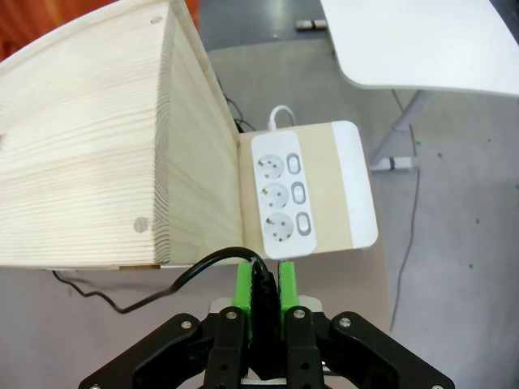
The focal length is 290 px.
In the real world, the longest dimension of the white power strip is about 17.6 centimetres.
